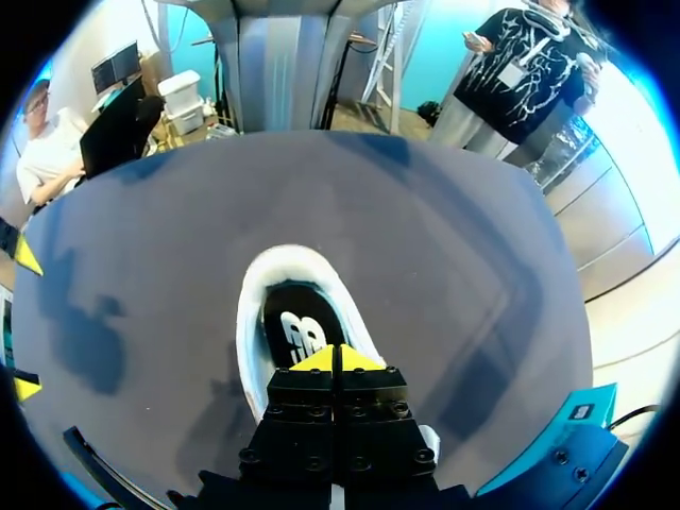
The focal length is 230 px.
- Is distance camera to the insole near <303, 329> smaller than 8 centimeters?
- No.
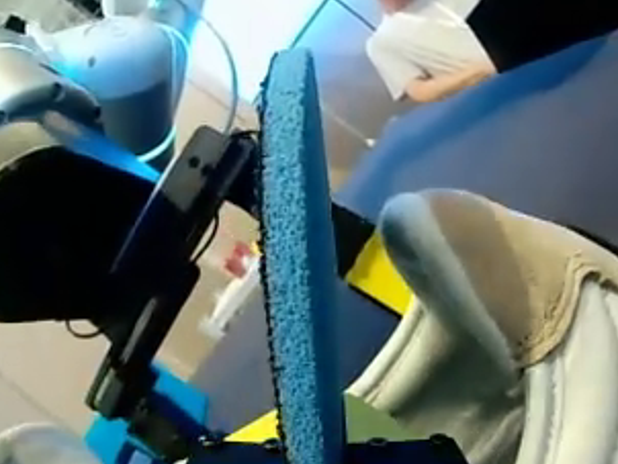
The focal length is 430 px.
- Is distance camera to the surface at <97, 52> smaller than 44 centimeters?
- Yes.
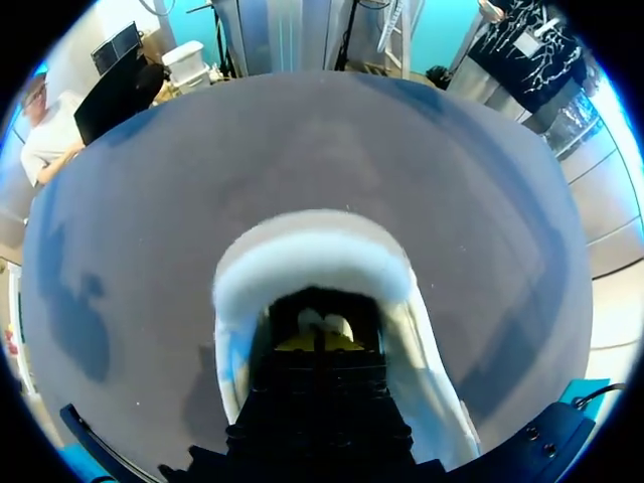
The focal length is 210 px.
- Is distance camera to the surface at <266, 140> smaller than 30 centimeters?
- Yes.
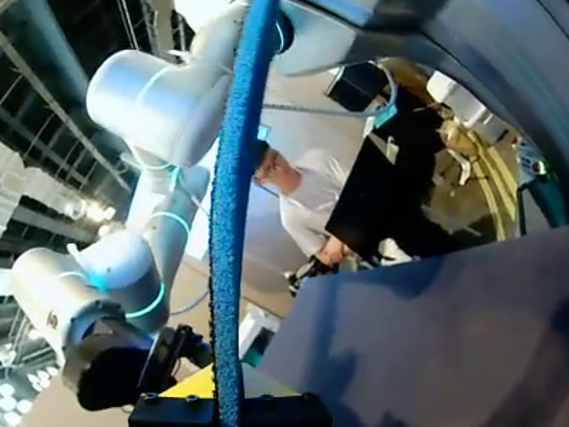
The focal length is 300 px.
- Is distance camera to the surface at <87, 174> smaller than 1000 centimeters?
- Yes.
